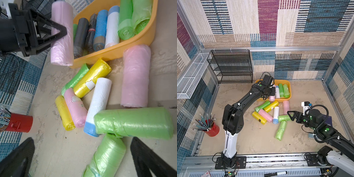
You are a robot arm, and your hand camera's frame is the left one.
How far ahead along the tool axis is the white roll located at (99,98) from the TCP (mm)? 166 mm
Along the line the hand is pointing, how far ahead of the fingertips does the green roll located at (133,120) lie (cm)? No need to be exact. 8 cm
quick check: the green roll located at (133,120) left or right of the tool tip right
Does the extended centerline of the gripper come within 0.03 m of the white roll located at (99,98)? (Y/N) N
